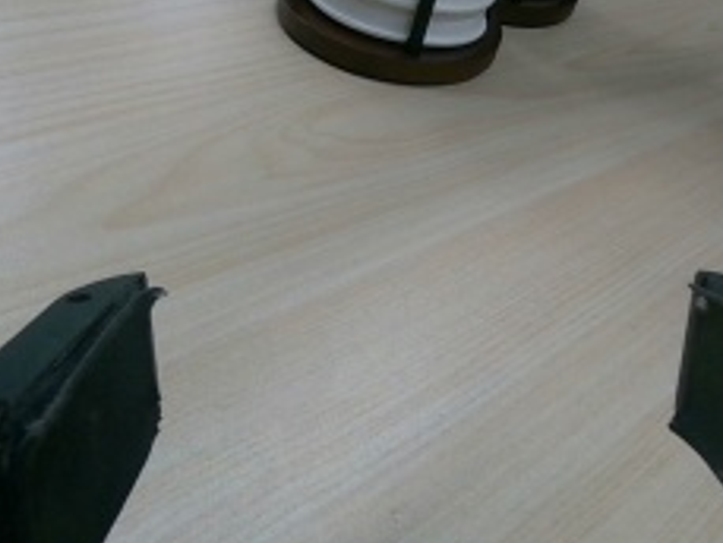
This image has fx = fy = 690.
Question: what depth is the holder located at [386, 52] at
Answer: The depth of the holder located at [386, 52] is 0.280 m.

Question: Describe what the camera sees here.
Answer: Two dark gripper fingers reach in from the left and right edges over a pale surface with a wood grain. At the top, partly cut off, is something white with a black strip on a dark brown base, with another brown piece beside it.

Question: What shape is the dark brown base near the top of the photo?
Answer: It has a rounded, disc-like shape.

Question: Let me know the depth of the spot at pixel [134, 396].
Answer: From where the picture was taken, the spot at pixel [134, 396] is about 0.087 m away.

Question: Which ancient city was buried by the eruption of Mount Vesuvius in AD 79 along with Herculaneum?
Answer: Pompeii

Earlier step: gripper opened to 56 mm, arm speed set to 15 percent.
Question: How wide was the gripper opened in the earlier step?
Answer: 56 mm

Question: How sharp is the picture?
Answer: Somewhat soft and slightly blurry

